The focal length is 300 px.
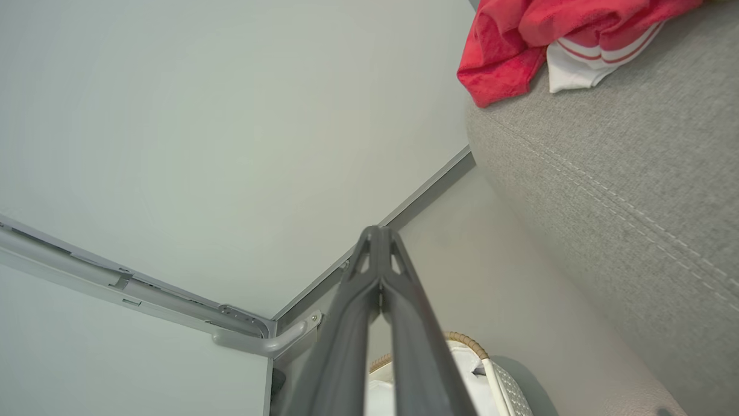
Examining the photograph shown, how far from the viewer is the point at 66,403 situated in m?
0.469

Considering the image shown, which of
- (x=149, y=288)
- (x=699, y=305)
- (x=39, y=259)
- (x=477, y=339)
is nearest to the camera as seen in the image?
(x=699, y=305)

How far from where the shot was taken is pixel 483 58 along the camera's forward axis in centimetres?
27.9

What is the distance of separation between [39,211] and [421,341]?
0.912m

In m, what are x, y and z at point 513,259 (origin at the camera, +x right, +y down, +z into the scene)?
(0.273, 0.098, 0.557)

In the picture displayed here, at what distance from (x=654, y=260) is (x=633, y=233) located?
18mm

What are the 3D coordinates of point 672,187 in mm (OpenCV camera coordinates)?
(162, -11, 151)

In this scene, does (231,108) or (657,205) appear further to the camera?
(231,108)

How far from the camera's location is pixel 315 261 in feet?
2.742

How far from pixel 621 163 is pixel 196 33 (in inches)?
24.36

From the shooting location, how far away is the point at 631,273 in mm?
175

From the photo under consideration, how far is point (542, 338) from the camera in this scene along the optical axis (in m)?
0.455

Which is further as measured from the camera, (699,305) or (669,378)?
(669,378)

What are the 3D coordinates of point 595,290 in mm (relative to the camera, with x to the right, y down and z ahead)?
(177, 65, 227)

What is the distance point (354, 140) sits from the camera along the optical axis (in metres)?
0.657

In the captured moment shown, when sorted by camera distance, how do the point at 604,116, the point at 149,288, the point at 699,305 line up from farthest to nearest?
the point at 149,288
the point at 604,116
the point at 699,305

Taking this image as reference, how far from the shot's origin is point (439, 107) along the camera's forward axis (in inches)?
25.51

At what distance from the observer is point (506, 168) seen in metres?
0.295

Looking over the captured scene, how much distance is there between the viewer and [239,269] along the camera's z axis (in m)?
0.806

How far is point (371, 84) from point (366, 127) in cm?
8.8

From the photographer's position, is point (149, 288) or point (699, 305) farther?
point (149, 288)

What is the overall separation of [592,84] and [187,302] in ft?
3.156

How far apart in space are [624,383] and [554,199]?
31.9 cm
